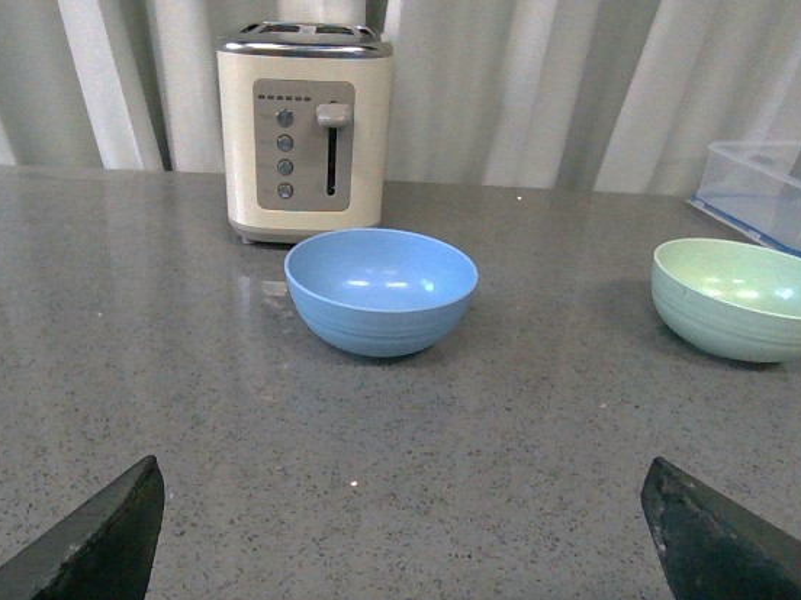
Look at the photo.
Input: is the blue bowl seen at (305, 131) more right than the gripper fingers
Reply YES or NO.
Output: NO.
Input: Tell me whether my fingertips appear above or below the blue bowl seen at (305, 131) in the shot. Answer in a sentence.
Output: The fingertips appear below the blue bowl seen at (305, 131) in the shot.
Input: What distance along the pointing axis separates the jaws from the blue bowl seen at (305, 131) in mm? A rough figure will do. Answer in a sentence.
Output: Along the gripper's pointing direction, the blue bowl seen at (305, 131) lies ahead of the fingertips by 447 millimetres.
